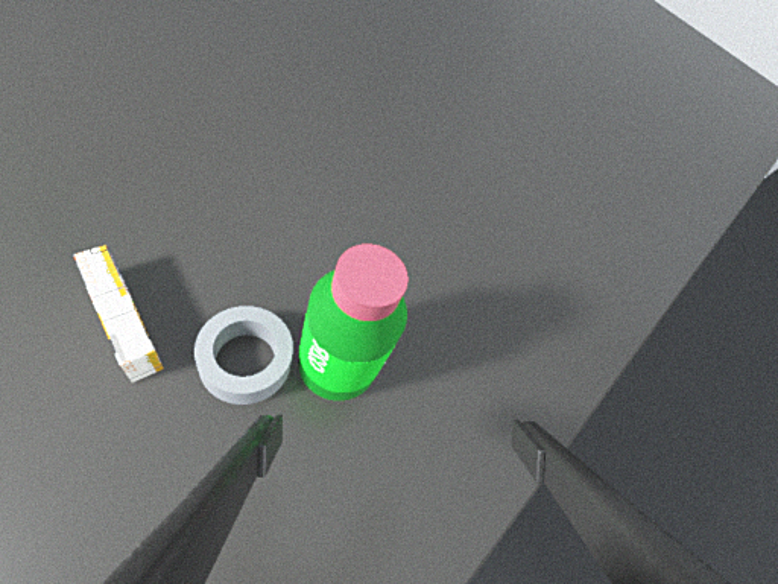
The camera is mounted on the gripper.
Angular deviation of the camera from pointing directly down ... 33°
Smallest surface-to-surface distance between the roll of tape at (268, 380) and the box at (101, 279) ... 0.7 inches
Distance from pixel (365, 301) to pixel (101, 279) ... 5.8 inches
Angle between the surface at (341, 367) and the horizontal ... 90°
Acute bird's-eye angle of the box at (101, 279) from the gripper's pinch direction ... 56°
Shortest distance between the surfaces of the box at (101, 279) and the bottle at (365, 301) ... 2.8 inches
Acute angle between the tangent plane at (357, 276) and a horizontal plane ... 0°
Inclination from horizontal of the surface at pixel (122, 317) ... 0°
